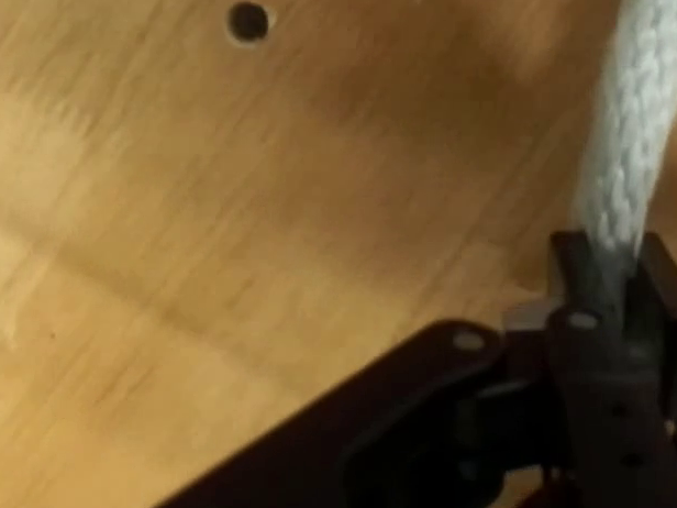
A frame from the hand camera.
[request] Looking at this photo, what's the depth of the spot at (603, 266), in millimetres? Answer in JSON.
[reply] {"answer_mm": 151}
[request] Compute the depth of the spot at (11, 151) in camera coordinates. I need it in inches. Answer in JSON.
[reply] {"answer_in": 7.8}
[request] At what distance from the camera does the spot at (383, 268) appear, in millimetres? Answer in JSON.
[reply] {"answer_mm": 201}
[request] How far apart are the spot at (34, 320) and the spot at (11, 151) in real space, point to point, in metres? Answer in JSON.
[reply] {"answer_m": 0.042}
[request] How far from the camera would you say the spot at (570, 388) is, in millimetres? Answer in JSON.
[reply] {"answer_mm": 100}
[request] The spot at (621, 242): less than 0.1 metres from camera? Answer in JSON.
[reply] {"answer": false}
